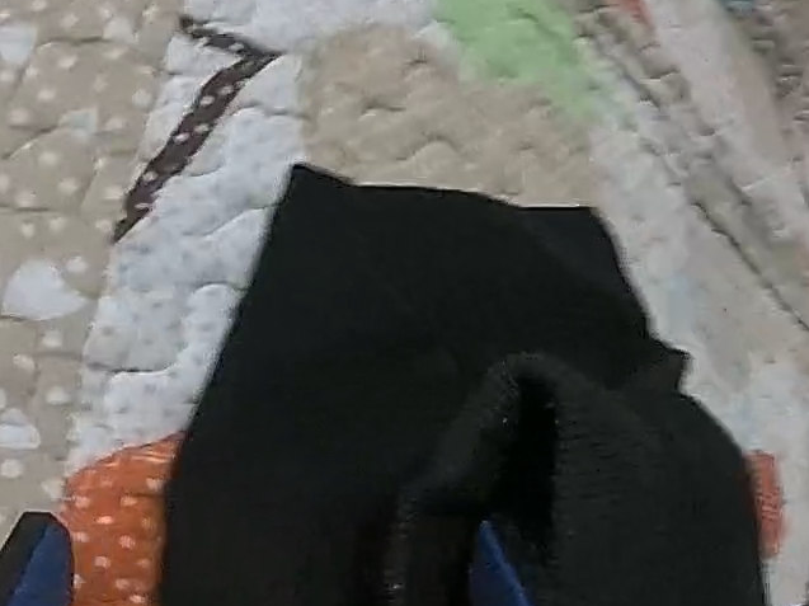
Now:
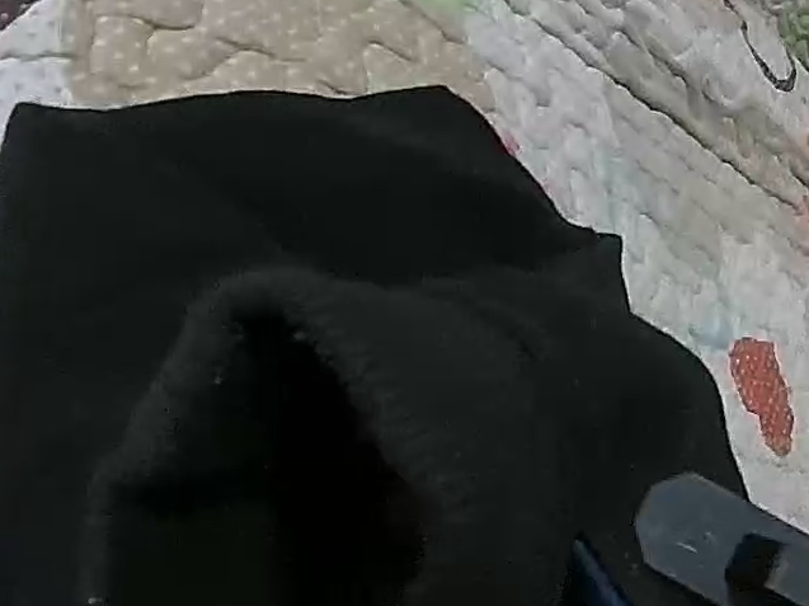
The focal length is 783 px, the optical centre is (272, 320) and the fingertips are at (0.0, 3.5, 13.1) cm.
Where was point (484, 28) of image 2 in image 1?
[604, 141]
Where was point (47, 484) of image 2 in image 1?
[281, 514]
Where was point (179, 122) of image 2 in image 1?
[416, 208]
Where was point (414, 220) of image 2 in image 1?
[557, 330]
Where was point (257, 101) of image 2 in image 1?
[469, 201]
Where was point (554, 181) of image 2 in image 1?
[639, 292]
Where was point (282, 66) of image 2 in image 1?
[462, 160]
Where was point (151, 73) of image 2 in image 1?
[368, 148]
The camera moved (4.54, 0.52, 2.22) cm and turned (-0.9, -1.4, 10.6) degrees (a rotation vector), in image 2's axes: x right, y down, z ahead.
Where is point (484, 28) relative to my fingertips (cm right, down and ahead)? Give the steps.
In image 1: (604, 141)
Lens distortion: too large to triangulate
Estimated depth ≈ 24.5 cm
Right of the camera ≈ 7.2 cm
Down from the camera ≈ -9.9 cm
Offset = (right, down, depth) − fingertips = (7.2, -9.9, 24.5) − (0.0, 3.5, 13.1) = (7.2, -13.4, 11.4) cm
Between the fingers? no
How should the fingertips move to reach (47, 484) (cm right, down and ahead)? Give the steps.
In image 1: (281, 514)
Lens distortion: small
Corrected for the turn = (281, 514) rotated by (0.9, 1.4, -10.6) degrees = (334, 495)
Parallax in x = 334 − 47 = 287 px
Pixels from centre = 334 − 272 = 62 px
Depth = (focal length × move right − pixels from centre × move ahead) / parallax = (783 × 4.54 − 62 × 2.22) / 287 = (3554.82 − 137.64) / 287 = 3417.18 / 287 = 11.9 cm
Right of the camera ≈ -3.6 cm
Down from the camera ≈ 2.6 cm
Offset = (right, down, depth) − fingertips = (-3.6, 2.6, 11.9) − (0.0, 3.5, 13.1) = (-3.6, -0.9, -1.2) cm
Between the fingers? maybe
